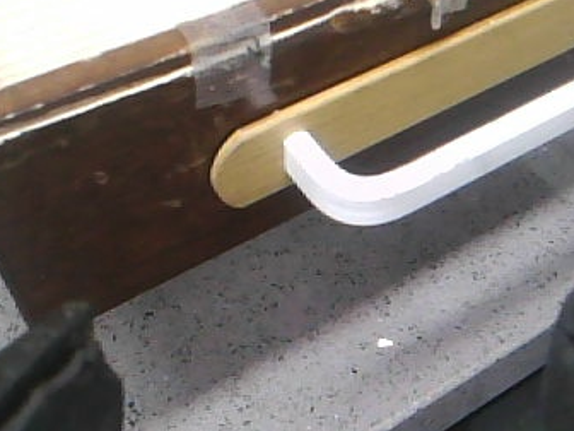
- the spot at pixel (219, 139)/the spot at pixel (496, 293) closer to camera: spot at pixel (219, 139)
- the spot at pixel (497, 382)/the spot at pixel (77, 423) closer to camera: spot at pixel (77, 423)
- the spot at pixel (193, 368)/the spot at pixel (352, 178) closer to camera: spot at pixel (352, 178)
- distance from the spot at pixel (496, 293) to the spot at pixel (193, 368) (centimetres): 13.2
- the spot at pixel (294, 33) camera depth (centimetres): 19.7
- d(the spot at pixel (219, 139), the spot at pixel (77, 423)) (centimetres): 11.7
- d(the spot at pixel (497, 382), the spot at pixel (294, 33)) (centimetres): 21.5
